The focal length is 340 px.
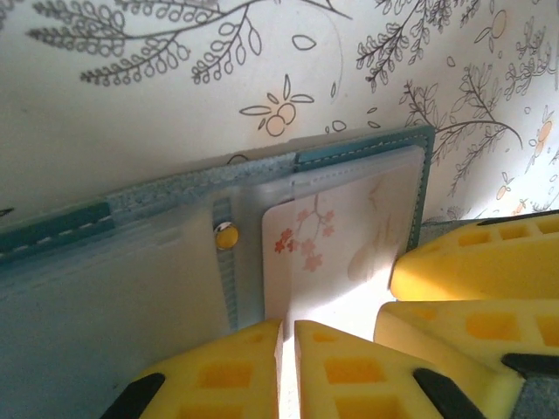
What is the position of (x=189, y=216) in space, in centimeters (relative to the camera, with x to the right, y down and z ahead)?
(-1.9, 0.1, 6.9)

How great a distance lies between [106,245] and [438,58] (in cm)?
10.5

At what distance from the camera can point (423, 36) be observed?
96 mm

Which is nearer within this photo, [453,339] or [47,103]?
[47,103]

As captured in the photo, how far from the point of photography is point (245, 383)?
6.6cm

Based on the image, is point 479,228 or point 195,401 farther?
point 479,228

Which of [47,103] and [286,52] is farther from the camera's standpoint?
[286,52]

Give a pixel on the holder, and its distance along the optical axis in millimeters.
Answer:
(358, 148), 96 millimeters

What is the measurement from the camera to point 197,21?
60mm

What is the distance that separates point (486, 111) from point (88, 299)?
0.15 meters

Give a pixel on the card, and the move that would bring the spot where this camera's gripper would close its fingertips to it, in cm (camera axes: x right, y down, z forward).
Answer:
(341, 236), offset (1.5, -2.7, 0.2)

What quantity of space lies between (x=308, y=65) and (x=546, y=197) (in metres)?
0.23

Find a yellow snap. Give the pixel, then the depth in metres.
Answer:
[226,235], 0.075 metres

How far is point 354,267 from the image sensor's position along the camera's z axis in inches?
4.13

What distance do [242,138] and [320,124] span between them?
22 millimetres

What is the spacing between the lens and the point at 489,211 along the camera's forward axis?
0.576 feet

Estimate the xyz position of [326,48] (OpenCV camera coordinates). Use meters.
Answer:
(0.010, -0.037, 0.078)

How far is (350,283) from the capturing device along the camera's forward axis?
106 mm

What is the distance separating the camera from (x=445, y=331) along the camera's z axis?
7.7 centimetres

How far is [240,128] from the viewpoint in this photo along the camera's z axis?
2.88 inches
